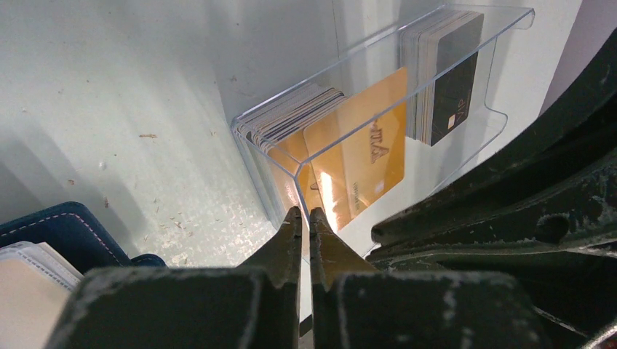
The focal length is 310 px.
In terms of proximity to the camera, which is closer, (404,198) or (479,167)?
(479,167)

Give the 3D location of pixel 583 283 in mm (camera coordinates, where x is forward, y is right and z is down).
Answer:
(102, 90, 36)

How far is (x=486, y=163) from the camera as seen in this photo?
12.0 centimetres

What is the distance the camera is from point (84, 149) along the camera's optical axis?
12.9cm

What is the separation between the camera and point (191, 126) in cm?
15.4

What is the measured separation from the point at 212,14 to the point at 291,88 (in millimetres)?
57

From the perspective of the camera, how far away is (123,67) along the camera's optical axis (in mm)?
125

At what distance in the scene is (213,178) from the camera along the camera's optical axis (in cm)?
17.5

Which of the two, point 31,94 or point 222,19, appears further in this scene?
point 222,19

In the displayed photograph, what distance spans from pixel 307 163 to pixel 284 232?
54 mm

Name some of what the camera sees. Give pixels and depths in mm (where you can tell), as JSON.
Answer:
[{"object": "dark cards", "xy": [447, 81], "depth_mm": 222}, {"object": "orange cards", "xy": [356, 163], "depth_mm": 185}, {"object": "clear case", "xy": [488, 9]}]

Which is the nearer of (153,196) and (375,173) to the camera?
(153,196)

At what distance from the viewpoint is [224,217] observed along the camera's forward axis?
19.2 centimetres

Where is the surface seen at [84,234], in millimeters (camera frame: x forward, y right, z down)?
(122, -89, 23)

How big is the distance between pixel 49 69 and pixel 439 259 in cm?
15.8

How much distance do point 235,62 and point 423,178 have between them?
254 mm

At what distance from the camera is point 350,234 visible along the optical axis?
298 millimetres

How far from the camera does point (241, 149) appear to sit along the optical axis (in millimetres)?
177
